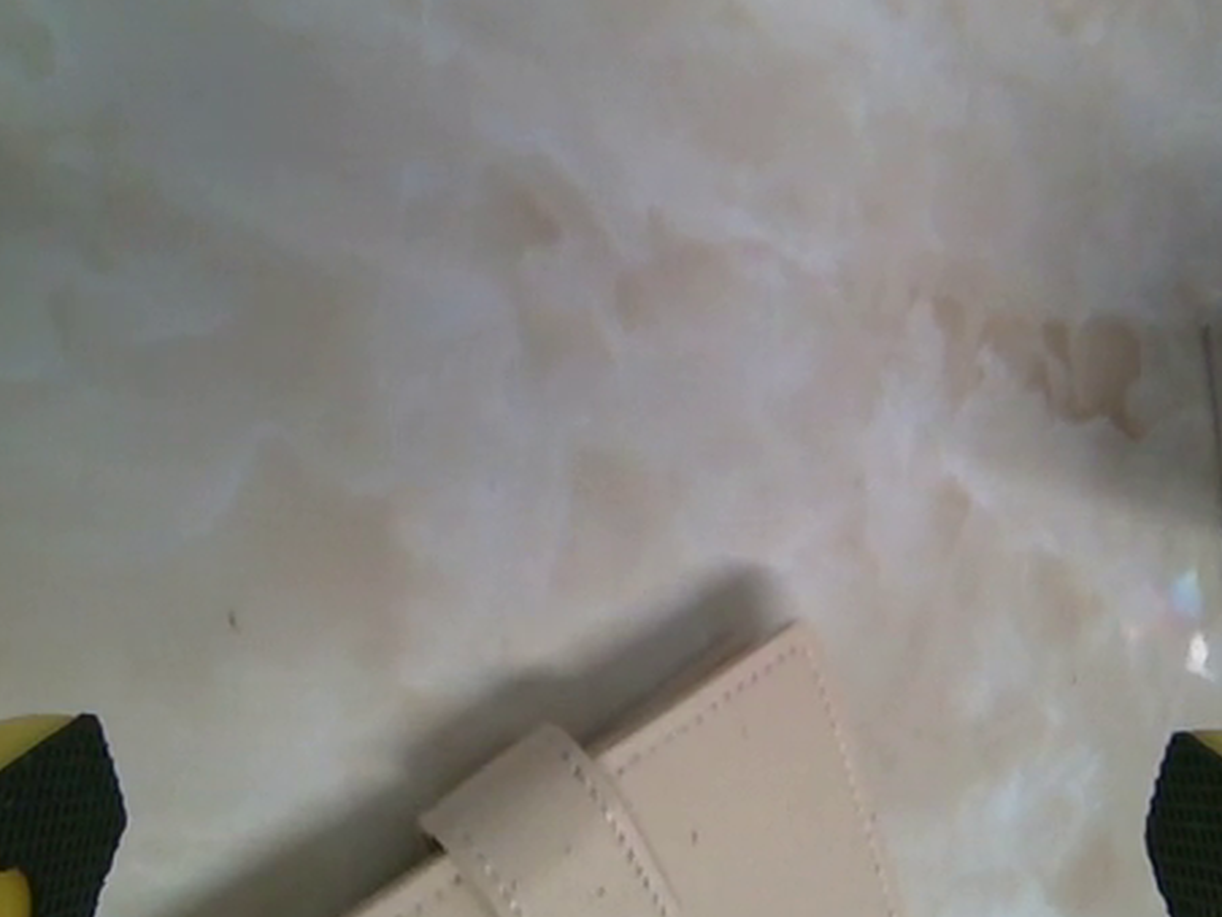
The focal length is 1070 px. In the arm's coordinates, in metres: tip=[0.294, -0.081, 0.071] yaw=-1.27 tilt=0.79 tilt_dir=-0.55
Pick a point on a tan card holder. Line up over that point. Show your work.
Tan card holder: pixel (688, 877)
Going straight down, the gripper lands at: (364, 655)
Offset right in the image: about 0.043 m
Offset up in the image: about -0.034 m
Image right, in the arm's axes = (cos(yaw), sin(yaw)) = (cos(-1.27), sin(-1.27)) = (0.296, -0.955)
Image up, in the arm's axes = (-sin(yaw), cos(yaw)) = (0.955, 0.296)
Move = offset right * image right + offset up * image up = 0.043 * (0.296, -0.955) + (-0.034) * (0.955, 0.296) = (-0.020, -0.051) m
Target = tip + move = (0.294, -0.081) + (-0.020, -0.051) = (0.274, -0.132) m
Distance to move = sqrt((-0.020)^2 + (-0.051)^2) = 0.055 m
Already lined up (within 0.02 m)? 0.055 >= 0.02, so no
